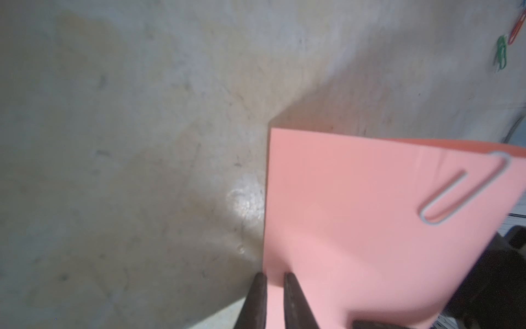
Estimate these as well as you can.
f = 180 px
left/right + up/down from the gripper's centerline to the pale paperclip at (465, 189)
Reply in plain English.
Aligning the claw with the pale paperclip at (465, 189) in the end effector's frame takes 3.4 in right and 1.8 in up.
Report the depth value at the pale paperclip at (465, 189). Reply in plain English.
The distance from the camera to the pale paperclip at (465, 189) comes out to 3.2 in.
